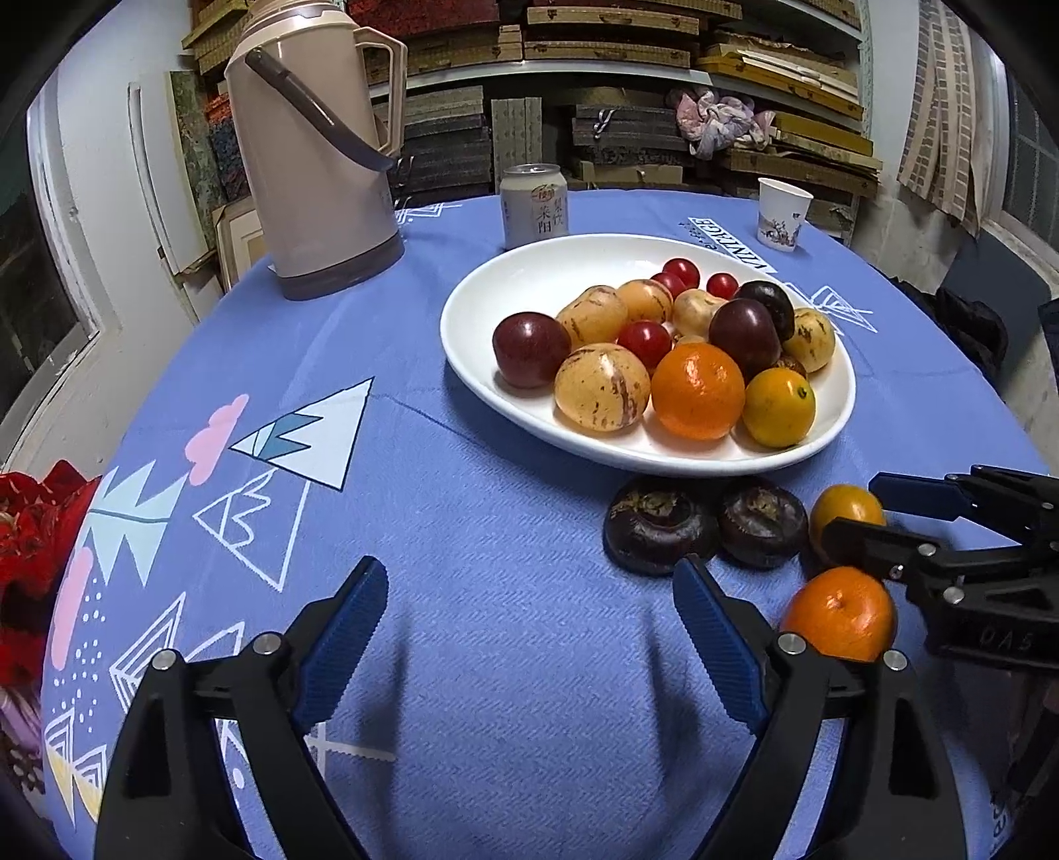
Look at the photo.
**Is the dark round fruit near (531, 344)'s pixel column index in the image lower than the orange fruit near (696, 386)'s?
[1] yes
[2] no**
[1]

**If a banner gradually covered the image from the bottom up, which of the paper cup or the orange fruit near (696, 386) would be hidden first?
[1] the orange fruit
[2] the paper cup**
[1]

**Looking through the back of a transparency of this image, is the orange fruit near (696, 386) on the right or left of the dark round fruit near (531, 344)?
[1] left
[2] right**
[1]

**In the OpenGL convention, where the camera looks down the negative z axis, which object has a z value nearer to zero, the paper cup or the dark round fruit near (531, 344)?
[1] the paper cup
[2] the dark round fruit**
[2]

